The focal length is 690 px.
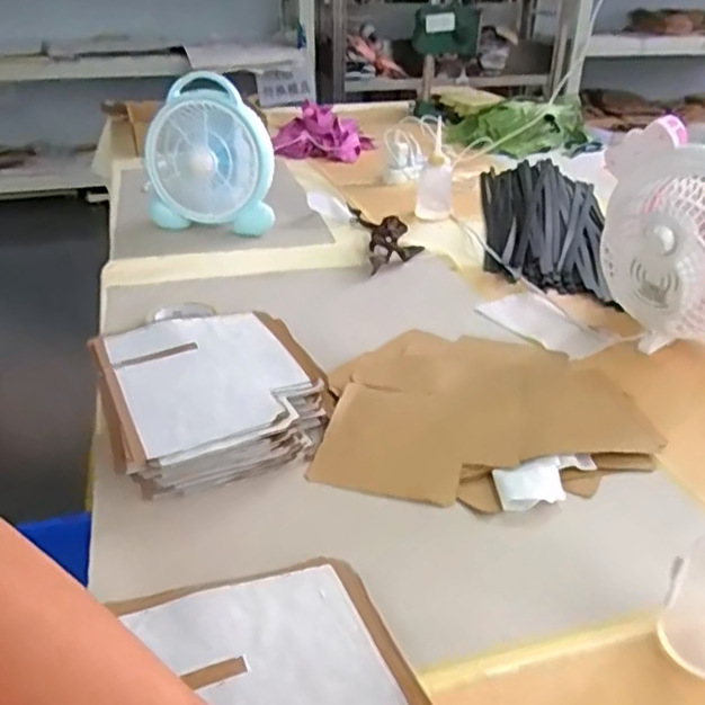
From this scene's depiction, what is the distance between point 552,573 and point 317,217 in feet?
2.628

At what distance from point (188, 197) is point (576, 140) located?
101.8cm

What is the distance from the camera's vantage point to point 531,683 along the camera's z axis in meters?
0.470

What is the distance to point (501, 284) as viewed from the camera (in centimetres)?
103.0

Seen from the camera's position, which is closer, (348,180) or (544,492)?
(544,492)

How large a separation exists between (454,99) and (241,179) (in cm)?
93.8

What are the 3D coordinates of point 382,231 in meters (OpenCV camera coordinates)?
(0.049, -0.198, 1.119)

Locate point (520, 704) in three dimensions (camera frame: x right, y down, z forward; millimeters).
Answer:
(112, 235, 457)

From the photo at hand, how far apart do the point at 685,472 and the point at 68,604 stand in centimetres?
60.4

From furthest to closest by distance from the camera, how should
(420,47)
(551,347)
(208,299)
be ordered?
(420,47) → (208,299) → (551,347)

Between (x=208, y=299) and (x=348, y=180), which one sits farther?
(x=348, y=180)

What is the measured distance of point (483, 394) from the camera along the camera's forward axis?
0.742 meters

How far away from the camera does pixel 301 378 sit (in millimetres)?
697

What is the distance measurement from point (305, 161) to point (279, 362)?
93.3cm

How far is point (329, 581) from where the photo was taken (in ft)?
1.697

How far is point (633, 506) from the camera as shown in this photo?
63.0 centimetres

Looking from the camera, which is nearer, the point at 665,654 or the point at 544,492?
the point at 665,654

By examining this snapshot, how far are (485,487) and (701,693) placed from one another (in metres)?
0.231

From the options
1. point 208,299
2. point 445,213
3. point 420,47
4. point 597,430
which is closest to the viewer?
point 597,430

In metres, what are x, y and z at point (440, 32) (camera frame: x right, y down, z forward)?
(0.230, -0.833, 1.781)

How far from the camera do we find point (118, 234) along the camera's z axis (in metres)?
1.142

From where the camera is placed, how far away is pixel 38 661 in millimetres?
229

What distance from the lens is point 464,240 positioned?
3.739 feet
